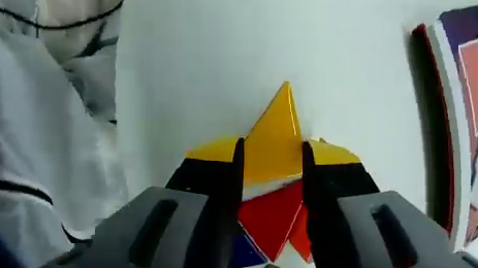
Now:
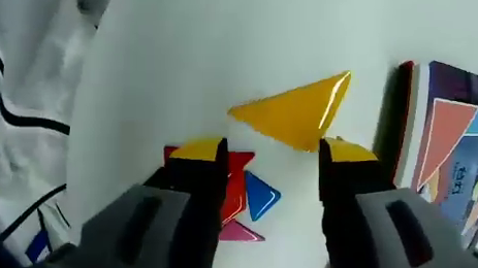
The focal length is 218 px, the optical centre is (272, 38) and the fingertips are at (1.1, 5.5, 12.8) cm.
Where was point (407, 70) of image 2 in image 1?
[421, 34]
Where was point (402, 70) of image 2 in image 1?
[416, 35]
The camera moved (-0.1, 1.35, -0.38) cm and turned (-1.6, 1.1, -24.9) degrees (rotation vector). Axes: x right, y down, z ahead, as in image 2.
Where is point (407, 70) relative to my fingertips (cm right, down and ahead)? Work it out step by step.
Same point in image 1: (421, 34)
Lens distortion: too large to triangulate
Depth ~ 13.7 cm
Right of the camera ~ 9.9 cm
Down from the camera ~ 2.3 cm
From the fingertips = (right, down, depth) - fingertips = (9.9, 2.3, 13.7) - (1.1, 5.5, 12.8) = (8.8, -3.2, 0.9) cm
Between the fingers? no
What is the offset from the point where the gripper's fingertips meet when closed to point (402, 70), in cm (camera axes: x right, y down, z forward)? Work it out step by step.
Same point in image 1: (416, 35)
Lens distortion: too large to triangulate
Depth ~ 13.9 cm
Right of the camera ~ 9.6 cm
Down from the camera ~ 2.3 cm
From the fingertips = (right, down, depth) - fingertips = (9.6, 2.3, 13.9) - (1.1, 5.5, 12.8) = (8.5, -3.2, 1.1) cm
Between the fingers? no
